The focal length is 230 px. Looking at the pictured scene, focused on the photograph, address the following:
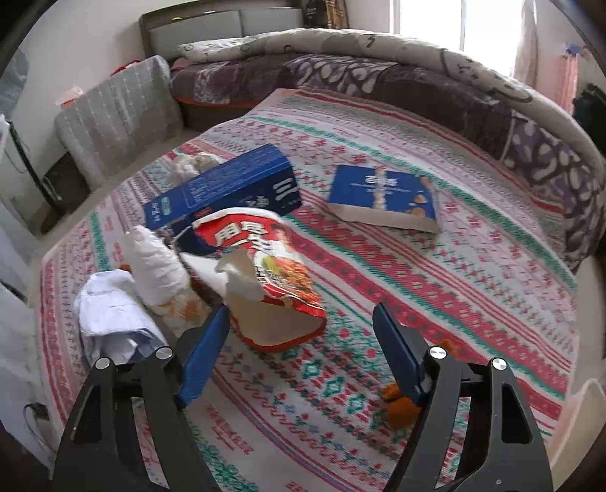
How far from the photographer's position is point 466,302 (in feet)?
0.473

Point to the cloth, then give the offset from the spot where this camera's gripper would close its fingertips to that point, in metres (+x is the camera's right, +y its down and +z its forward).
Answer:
[474, 287], offset (0.137, -0.004, 0.020)

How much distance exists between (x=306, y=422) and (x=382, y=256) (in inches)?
5.21

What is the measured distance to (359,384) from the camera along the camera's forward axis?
12.2cm

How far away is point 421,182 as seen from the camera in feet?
0.634

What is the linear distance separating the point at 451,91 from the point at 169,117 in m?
1.287

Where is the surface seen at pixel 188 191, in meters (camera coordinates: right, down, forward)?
(-0.105, -0.051, 0.192)

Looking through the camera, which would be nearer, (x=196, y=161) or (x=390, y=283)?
(x=390, y=283)

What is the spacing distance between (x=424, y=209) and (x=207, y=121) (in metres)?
1.058

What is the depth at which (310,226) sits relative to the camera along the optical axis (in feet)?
0.660

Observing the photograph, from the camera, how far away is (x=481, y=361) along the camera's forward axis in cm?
11.4

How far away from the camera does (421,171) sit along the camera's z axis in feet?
0.744

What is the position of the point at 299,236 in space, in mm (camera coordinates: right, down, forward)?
(-3, -9, 196)

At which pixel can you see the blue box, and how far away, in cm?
(224, 189), 18.7 cm

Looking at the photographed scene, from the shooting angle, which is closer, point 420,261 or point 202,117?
point 420,261

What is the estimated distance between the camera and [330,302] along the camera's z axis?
15.7 centimetres

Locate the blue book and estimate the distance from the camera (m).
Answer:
[383, 196], 0.190 m

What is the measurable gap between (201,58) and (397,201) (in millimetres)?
1253

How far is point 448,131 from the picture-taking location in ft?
0.985

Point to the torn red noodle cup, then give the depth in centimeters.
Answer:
(273, 280), 10.6 centimeters

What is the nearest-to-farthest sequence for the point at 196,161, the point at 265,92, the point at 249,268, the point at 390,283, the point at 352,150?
the point at 249,268 < the point at 390,283 < the point at 196,161 < the point at 352,150 < the point at 265,92
